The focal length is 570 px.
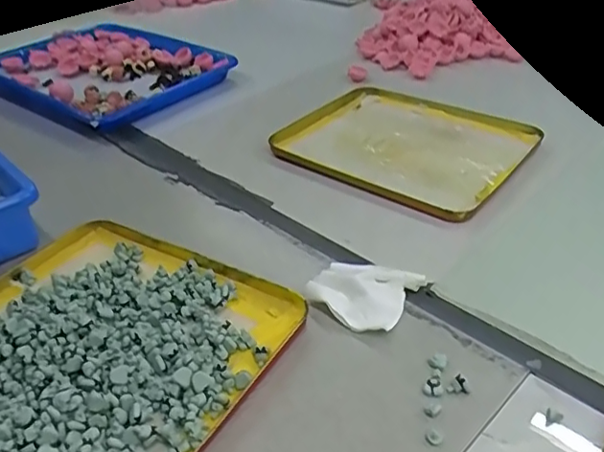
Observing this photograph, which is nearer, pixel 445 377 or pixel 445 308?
pixel 445 377

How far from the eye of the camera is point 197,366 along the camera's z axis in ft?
1.246

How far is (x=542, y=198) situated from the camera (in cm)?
54.8

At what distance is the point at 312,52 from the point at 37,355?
101.2 centimetres

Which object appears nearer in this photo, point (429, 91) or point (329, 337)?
point (329, 337)

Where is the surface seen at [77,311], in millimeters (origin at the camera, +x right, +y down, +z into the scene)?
(-167, 64, 426)

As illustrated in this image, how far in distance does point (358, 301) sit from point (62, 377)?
0.704ft

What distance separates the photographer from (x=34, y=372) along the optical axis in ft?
1.277

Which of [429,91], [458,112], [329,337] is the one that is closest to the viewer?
[329,337]

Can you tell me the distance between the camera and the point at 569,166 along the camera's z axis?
0.579 meters

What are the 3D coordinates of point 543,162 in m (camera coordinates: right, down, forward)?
(0.246, -0.065, 0.585)

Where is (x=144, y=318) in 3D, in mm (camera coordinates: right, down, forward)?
(-118, 69, 429)

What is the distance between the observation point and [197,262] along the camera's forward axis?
0.484m

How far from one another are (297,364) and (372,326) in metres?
0.061

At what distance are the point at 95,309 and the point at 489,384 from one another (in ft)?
0.951

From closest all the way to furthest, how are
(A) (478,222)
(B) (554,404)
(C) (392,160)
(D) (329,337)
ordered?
(B) (554,404)
(D) (329,337)
(A) (478,222)
(C) (392,160)

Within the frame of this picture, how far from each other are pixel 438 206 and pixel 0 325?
0.370 m

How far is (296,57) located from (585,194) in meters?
0.820

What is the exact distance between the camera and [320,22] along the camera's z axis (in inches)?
49.23

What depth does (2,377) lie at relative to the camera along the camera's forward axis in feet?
1.278

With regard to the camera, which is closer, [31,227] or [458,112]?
[31,227]

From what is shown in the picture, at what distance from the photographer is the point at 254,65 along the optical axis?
1.189 m

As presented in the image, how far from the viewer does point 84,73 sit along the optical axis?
2.729 feet
